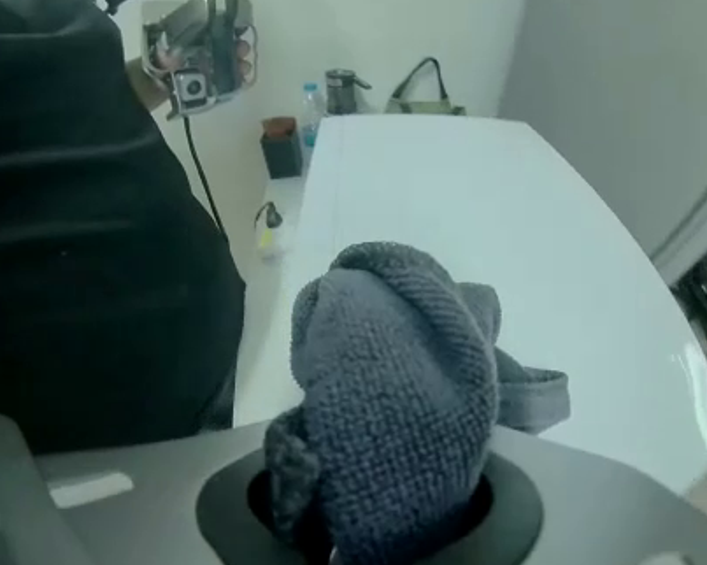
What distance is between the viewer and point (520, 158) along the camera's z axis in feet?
0.79

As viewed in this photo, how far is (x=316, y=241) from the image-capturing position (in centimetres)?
18.3

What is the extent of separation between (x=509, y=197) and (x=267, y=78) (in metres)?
0.67

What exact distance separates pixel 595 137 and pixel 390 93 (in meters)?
0.51

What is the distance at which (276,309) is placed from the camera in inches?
18.14

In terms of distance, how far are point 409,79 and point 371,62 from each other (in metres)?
0.11

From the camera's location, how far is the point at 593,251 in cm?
16.5

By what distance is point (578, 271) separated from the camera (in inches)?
6.15

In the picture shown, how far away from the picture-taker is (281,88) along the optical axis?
0.59 metres

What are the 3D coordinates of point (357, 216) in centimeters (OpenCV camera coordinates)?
(0.2, -4.9, 19.5)

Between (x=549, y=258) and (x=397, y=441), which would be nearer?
(x=397, y=441)

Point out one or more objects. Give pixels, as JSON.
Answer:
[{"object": "cloth", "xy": [395, 381]}]

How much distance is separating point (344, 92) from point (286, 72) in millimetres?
162

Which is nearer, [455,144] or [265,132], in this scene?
[455,144]

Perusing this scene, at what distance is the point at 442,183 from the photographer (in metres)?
0.22

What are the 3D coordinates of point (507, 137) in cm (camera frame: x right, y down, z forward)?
(18.6, -17.9, 26.9)

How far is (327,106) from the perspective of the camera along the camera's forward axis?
23.47 inches
